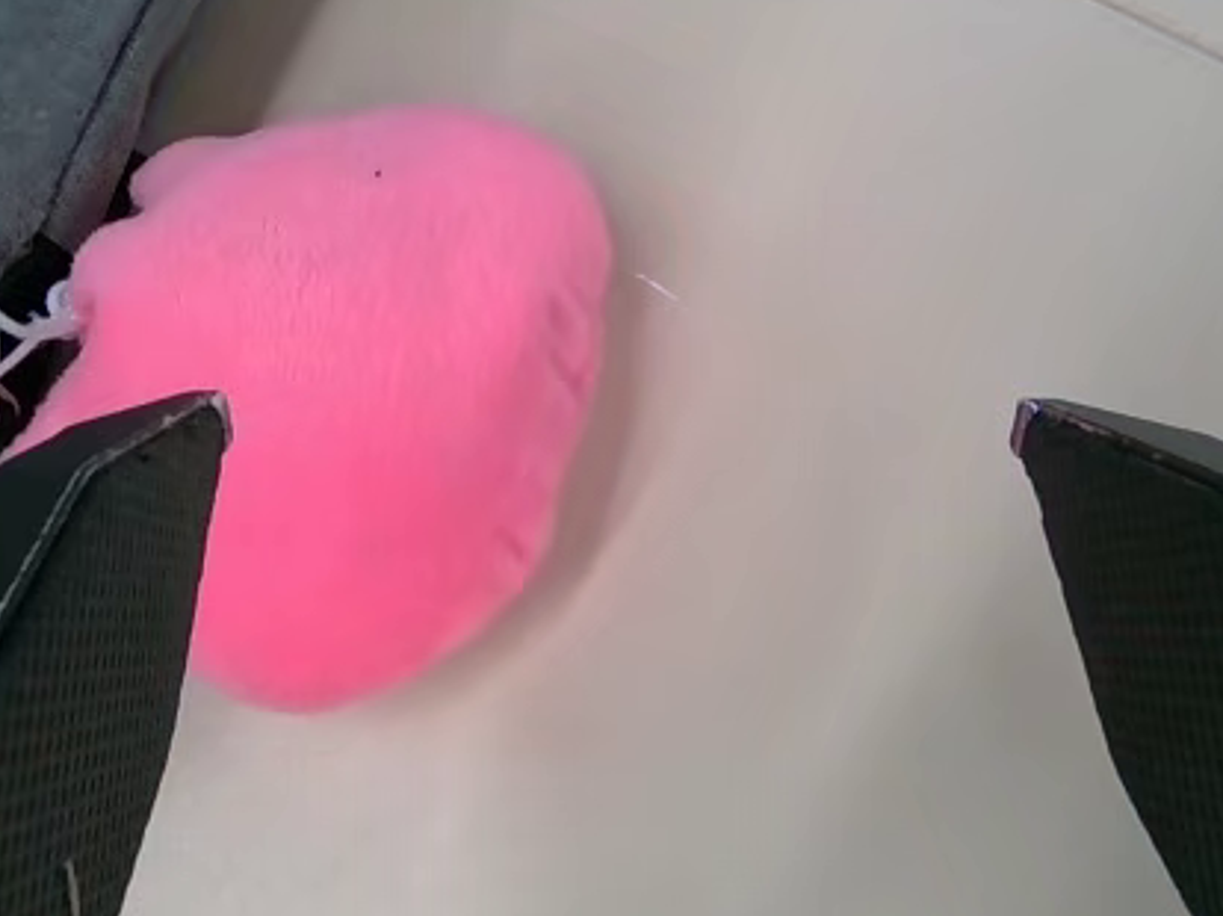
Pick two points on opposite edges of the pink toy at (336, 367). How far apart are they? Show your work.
Physical span ≈ 8.8 cm
Edges: (141, 169), (535, 568)
Span in pixels = √((535 - 141)² + (568 - 169)²) = 561 px
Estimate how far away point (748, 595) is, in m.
0.180
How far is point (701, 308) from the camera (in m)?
0.199
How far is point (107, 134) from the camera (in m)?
0.186
